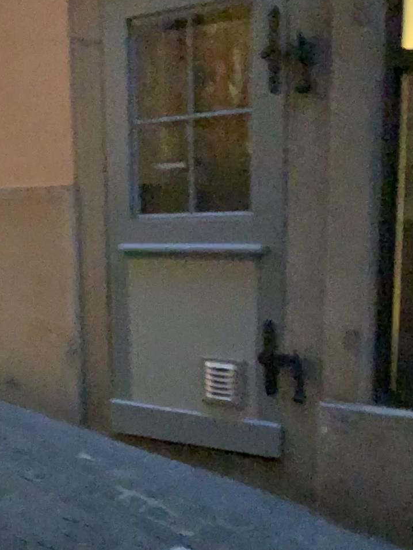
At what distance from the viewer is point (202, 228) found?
374 centimetres

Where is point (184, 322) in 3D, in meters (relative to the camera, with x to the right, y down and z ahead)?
(-0.09, 0.20, 3.81)

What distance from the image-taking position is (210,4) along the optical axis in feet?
12.0

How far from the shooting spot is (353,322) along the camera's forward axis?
3.41m

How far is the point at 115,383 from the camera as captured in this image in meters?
4.06

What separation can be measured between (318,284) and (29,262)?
1500 millimetres

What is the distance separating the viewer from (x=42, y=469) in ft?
12.0

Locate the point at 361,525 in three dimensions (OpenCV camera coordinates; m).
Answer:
(0.57, 0.92, 3.35)

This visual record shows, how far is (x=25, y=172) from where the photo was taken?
4.30m

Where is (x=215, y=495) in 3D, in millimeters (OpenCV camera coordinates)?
(37, 871, 3562)

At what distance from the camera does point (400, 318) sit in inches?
131

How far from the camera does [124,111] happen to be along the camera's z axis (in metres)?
3.95

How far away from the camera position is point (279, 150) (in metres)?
3.52
